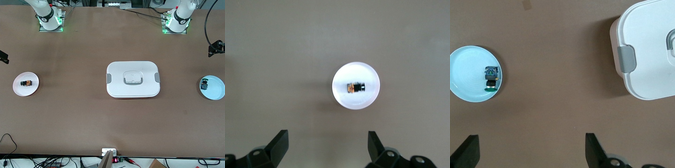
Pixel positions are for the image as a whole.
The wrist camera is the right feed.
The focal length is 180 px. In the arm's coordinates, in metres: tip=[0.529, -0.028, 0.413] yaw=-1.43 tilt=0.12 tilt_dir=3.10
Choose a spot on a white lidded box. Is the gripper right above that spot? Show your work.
White lidded box: pixel (655, 48)
Going straight down, the gripper lands at: (544, 61)
Gap right in the image ~ 0.260 m
Gap up in the image ~ 0.053 m
Image right, in the arm's axes = (cos(yaw), sin(yaw)) = (cos(-1.43), sin(-1.43)) = (0.140, -0.990)
Image up, in the arm's axes = (-sin(yaw), cos(yaw)) = (0.990, 0.140)
Move = gap right * image right + gap up * image up = 0.260 * (0.140, -0.990) + 0.053 * (0.990, 0.140) = (0.089, -0.250) m
New position = tip + move = (0.529, -0.028) + (0.089, -0.250) = (0.618, -0.278) m
Distance to move = sqrt(0.089**2 + (-0.250)**2) = 0.265 m
Lined up (within 0.02 m)? 0.265 >= 0.02, so no
